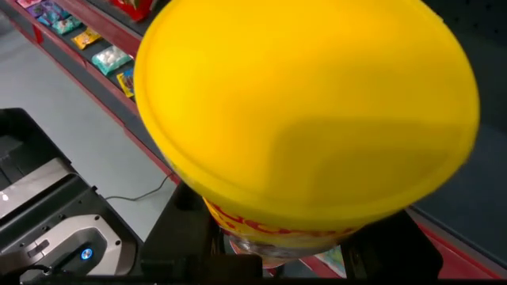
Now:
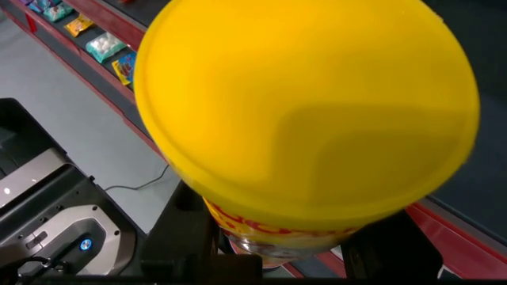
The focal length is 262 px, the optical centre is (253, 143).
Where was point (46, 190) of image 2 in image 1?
[50, 199]
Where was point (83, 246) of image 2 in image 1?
[84, 256]
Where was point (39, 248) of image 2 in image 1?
[40, 257]
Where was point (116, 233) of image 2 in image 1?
[117, 243]
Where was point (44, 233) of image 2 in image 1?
[46, 242]
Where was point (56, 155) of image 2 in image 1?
[61, 165]
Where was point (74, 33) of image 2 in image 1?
[81, 46]
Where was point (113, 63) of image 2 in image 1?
[118, 76]
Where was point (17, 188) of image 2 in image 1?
[22, 196]
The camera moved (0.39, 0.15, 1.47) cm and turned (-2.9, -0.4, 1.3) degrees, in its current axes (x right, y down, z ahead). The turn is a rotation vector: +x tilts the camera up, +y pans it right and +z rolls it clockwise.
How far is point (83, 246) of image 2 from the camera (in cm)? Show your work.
Same point in image 1: (84, 256)
Lens distortion: small
Without the rotation = (84, 256) rotated by (2.9, 0.4, -1.3) degrees = (92, 244)
Parallax in x = 92 - 83 = 9 px, too small to triangulate
Depth by eye: about 39.0 cm
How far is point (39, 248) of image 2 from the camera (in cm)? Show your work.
Same point in image 1: (40, 257)
Lens distortion: small
Without the rotation = (40, 257) rotated by (2.9, 0.4, -1.3) degrees = (50, 246)
Parallax in x = 50 - 39 = 11 px
Pixels from centre = 50 - 253 = -203 px
Depth = (focal length * move right - pixels from centre * move ahead) / parallax = (262 * 0.39 - (-203) * 1.47) / 11 = (102.18 - (-298.41)) / 11 = 400.59 / 11 = 36.4 cm
